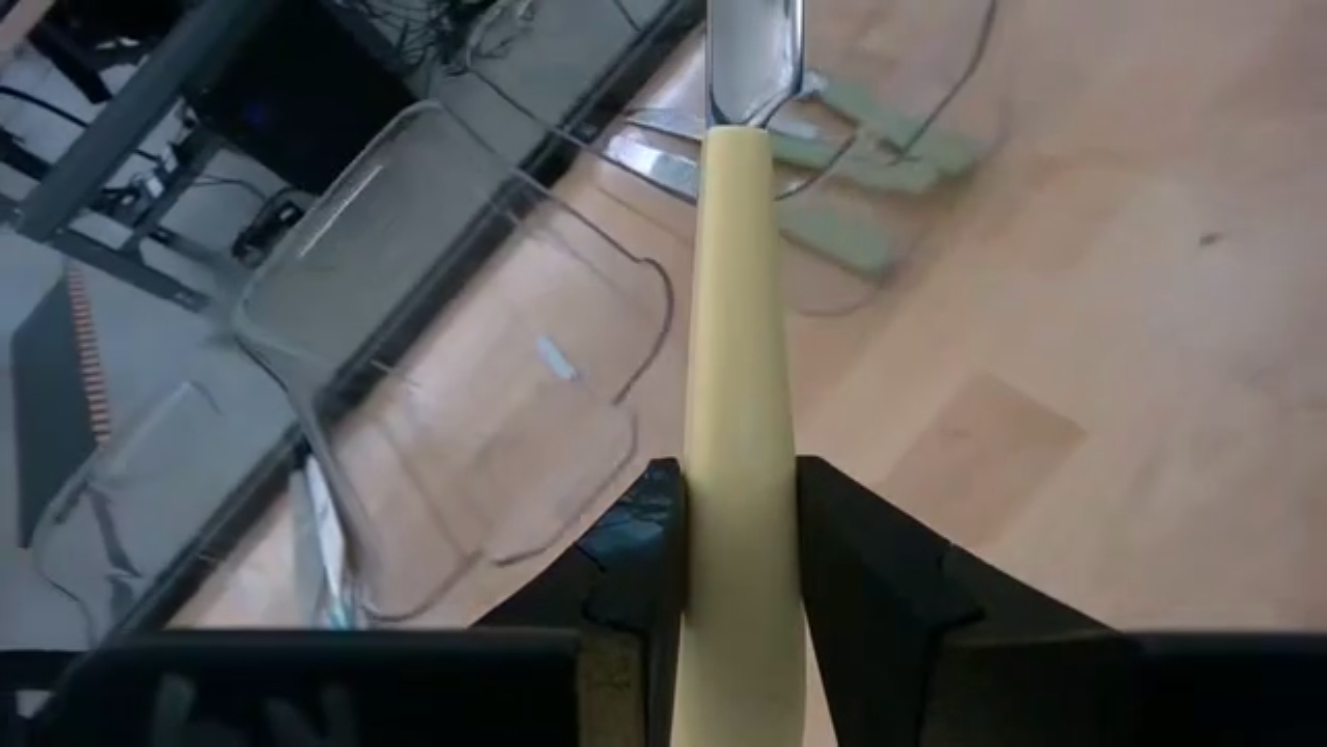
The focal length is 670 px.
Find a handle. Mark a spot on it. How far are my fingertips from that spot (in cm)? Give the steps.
Where the fingertips would meet: pixel (731, 498), depth ≈ 11.0 cm
Handle: pixel (739, 702), depth ≈ 9.9 cm
Forward = object depth − fingertip depth = 9.9 − 11.0 = -1.1 cm
Right of the fingertips ≈ 0.0 cm
Down from the fingertips ≈ 2.9 cm
Total distance = √(forward² + right² + down²) = √((-1.1)² + 0.0² + 2.9²) = 3.1 cm
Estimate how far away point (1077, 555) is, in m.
0.247
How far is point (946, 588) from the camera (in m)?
0.064
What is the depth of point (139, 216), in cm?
253.7
